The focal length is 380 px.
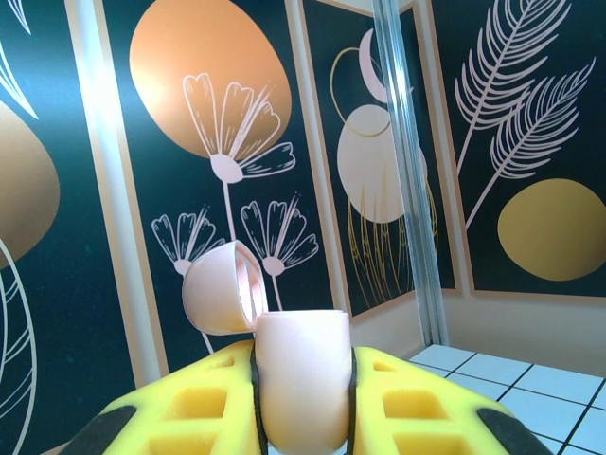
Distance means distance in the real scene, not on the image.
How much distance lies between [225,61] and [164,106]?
13.5 cm

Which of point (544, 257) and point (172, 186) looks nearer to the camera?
point (172, 186)

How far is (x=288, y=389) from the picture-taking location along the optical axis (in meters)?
0.073

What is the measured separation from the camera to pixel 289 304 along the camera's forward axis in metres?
0.624

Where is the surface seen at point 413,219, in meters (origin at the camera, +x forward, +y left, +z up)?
(0.837, -0.251, 0.023)

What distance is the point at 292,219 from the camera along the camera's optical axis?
64.0cm

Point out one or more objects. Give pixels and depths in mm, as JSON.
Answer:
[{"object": "pale pink charging case", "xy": [302, 378], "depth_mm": 75}]

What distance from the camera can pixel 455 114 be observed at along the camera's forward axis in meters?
0.752

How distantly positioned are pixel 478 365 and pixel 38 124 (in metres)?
0.763

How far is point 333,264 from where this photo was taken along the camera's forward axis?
693 millimetres

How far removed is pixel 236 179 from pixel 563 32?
57.6 cm

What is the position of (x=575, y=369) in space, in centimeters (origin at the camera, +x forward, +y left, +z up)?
(64.9, -48.0, -24.4)

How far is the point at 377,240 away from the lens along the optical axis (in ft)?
2.547

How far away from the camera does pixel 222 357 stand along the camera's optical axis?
3.28 inches

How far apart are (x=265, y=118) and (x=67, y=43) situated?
0.285m

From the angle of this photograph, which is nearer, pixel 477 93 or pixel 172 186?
pixel 172 186

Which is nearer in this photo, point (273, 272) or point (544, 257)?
point (273, 272)

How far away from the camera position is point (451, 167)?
0.777 m
